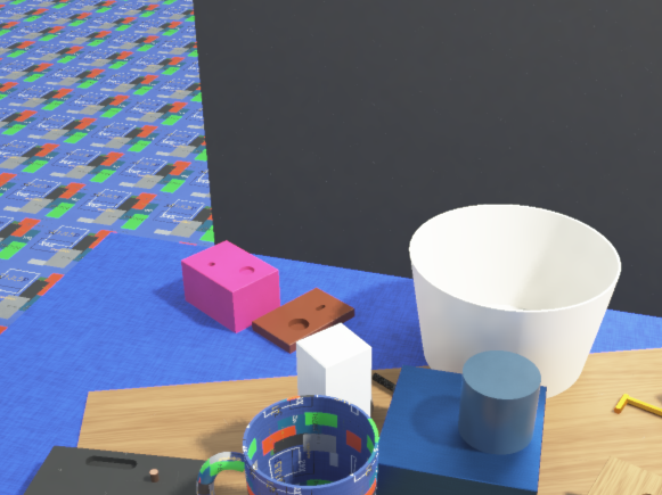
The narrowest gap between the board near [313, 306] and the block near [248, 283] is 0.005 m.
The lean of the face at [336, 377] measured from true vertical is 0°.
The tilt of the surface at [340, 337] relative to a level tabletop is 0°.
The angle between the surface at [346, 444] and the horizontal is 88°.
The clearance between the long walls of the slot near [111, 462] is 0.009 m.
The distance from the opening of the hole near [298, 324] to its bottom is 0.005 m.
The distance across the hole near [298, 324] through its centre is 0.017 m.
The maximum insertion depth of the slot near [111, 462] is 0.005 m.
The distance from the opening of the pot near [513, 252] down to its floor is 0.089 m.
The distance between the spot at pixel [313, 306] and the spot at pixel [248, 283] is 0.062 m.
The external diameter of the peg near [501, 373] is 0.048 m.
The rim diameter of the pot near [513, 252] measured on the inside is 0.153 m.
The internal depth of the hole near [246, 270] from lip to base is 0.003 m.
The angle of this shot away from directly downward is 60°.
